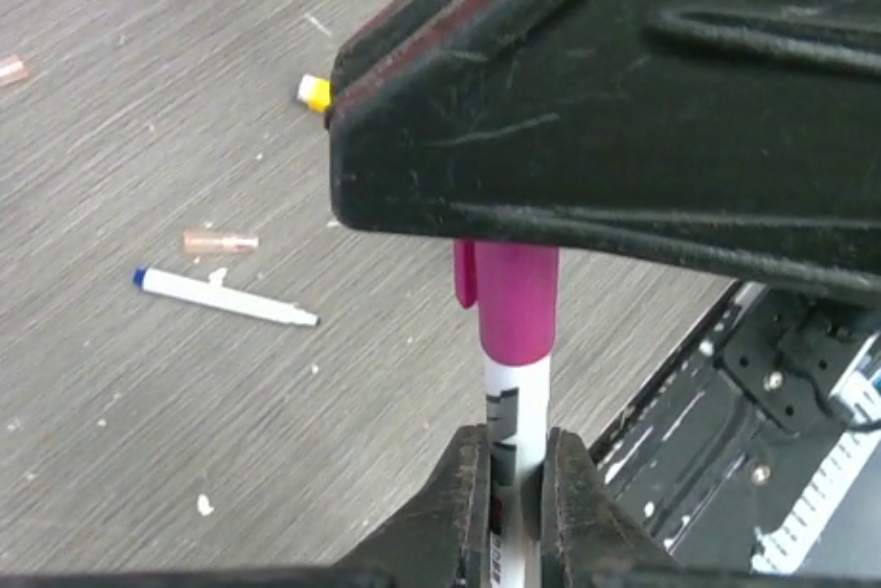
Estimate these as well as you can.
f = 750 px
Q1. Forward distance along the gripper's axis, fingertips to the white pen at (152, 280) in m?
A1. 0.163 m

Q2. If the gripper were to line up with the white pen at (152, 280), would it shift left or right?
A2. left

